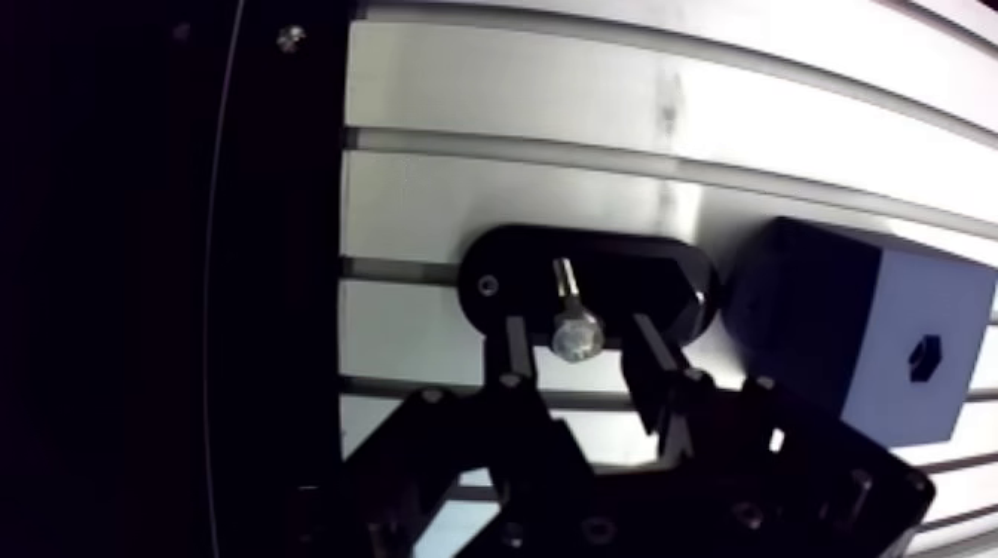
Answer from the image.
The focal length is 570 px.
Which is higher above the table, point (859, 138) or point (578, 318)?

point (578, 318)

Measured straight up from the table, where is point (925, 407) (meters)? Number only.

0.069

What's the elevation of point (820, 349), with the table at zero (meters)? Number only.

0.048

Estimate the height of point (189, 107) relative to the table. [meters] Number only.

0.000

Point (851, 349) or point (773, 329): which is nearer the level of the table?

point (773, 329)

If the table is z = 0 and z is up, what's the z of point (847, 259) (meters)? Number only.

0.053

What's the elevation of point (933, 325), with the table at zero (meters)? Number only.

0.070

